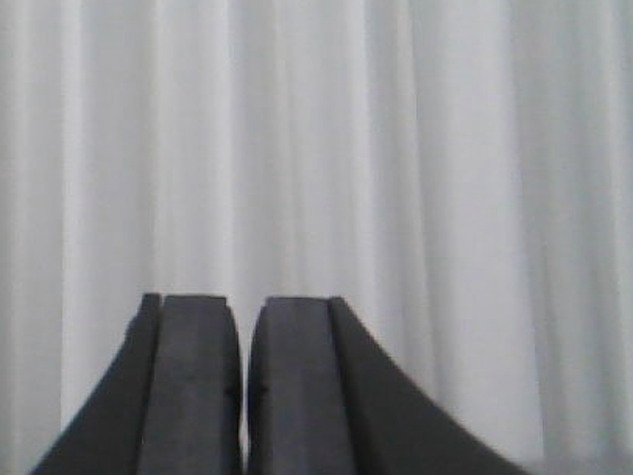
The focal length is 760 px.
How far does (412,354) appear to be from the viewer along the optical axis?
0.787 meters

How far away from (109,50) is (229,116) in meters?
0.137

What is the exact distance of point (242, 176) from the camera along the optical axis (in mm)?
747

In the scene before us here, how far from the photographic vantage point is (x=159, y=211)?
0.745m

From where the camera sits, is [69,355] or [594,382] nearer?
[69,355]

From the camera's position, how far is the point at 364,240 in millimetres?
763

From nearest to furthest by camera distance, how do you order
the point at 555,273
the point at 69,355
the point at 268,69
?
1. the point at 69,355
2. the point at 268,69
3. the point at 555,273

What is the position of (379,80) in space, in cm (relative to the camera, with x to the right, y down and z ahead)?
(6.4, -16.0, 77.6)

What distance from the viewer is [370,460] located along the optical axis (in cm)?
8.0

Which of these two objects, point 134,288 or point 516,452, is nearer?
point 134,288

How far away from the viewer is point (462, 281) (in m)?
0.791

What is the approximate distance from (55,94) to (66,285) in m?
0.188

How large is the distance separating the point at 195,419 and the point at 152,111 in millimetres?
688

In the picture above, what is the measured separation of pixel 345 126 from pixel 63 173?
283 millimetres

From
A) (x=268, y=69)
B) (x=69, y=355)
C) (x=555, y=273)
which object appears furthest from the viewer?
(x=555, y=273)

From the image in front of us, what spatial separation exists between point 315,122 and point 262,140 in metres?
0.058

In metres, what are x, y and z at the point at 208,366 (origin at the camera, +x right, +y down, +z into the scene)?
(-0.014, 0.016, 0.098)

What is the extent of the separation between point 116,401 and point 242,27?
0.710 meters

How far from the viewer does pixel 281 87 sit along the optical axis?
2.531 ft

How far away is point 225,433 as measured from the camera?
0.086m

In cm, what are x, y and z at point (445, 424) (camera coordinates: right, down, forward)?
(1.3, 2.0, 8.4)

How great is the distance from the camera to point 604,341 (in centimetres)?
82.0
